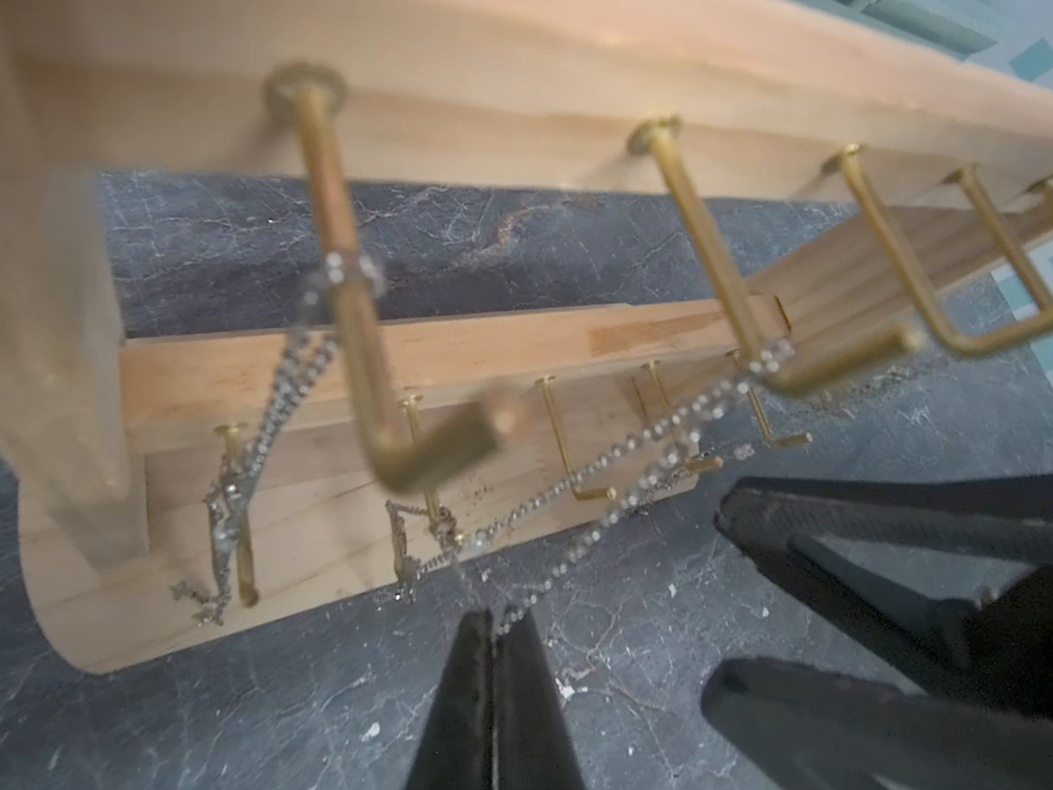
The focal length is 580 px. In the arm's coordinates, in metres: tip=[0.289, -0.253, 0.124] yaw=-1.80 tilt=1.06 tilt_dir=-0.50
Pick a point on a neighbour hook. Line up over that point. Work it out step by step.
Neighbour hook: at (733, 288)
Spot straight below the gripper: (341, 669)
Gap right in the picture: about -0.001 m
Gap up in the picture: about 0.028 m
Picture right, in the arm's axes = (cos(yaw), sin(yaw)) = (cos(-1.80), sin(-1.80)) = (-0.227, -0.974)
Picture up, in the arm's axes = (-sin(yaw), cos(yaw)) = (0.974, -0.227)
Move = gap right * picture right + gap up * picture up = -0.001 * (-0.227, -0.974) + 0.028 * (0.974, -0.227) = (0.027, -0.005) m
New position = tip + move = (0.289, -0.253) + (0.027, -0.005) = (0.316, -0.258) m
Length of the move = sqrt(0.027^2 + (-0.005)^2) = 0.027 m
Lined up to begin with (within 0.02 m)? 0.027 >= 0.02, so no
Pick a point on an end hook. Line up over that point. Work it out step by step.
End hook: at (348, 323)
Spot straight below the gripper: (341, 669)
Gap right in the picture: about -0.041 m
Gap up in the picture: about 0.015 m
Picture right, in the arm's axes = (cos(yaw), sin(yaw)) = (cos(-1.80), sin(-1.80)) = (-0.227, -0.974)
Picture up, in the arm's axes = (-sin(yaw), cos(yaw)) = (0.974, -0.227)
Move = gap right * picture right + gap up * picture up = -0.041 * (-0.227, -0.974) + 0.015 * (0.974, -0.227) = (0.024, 0.037) m
New position = tip + move = (0.289, -0.253) + (0.024, 0.037) = (0.313, -0.216) m
Length of the move = sqrt(0.024^2 + 0.037^2) = 0.044 m
Lined up to begin with (within 0.02 m)? 0.044 >= 0.02, so no
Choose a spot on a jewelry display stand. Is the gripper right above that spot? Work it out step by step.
Jewelry display stand: at (465, 26)
Spot straight below the gripper: (341, 669)
Gap right in the picture: about -0.036 m (measured parallel to the ground, though from here the point appears right of the landing spot)
Gap up in the picture: about 0.039 m
Picture right, in the arm's axes = (cos(yaw), sin(yaw)) = (cos(-1.80), sin(-1.80)) = (-0.227, -0.974)
Picture up, in the arm's axes = (-sin(yaw), cos(yaw)) = (0.974, -0.227)
Move = gap right * picture right + gap up * picture up = -0.036 * (-0.227, -0.974) + 0.039 * (0.974, -0.227) = (0.046, 0.026) m
New position = tip + move = (0.289, -0.253) + (0.046, 0.026) = (0.335, -0.227) m
Length of the move = sqrt(0.046^2 + 0.026^2) = 0.053 m
Lined up (within 0.02 m)? 0.053 >= 0.02, so no
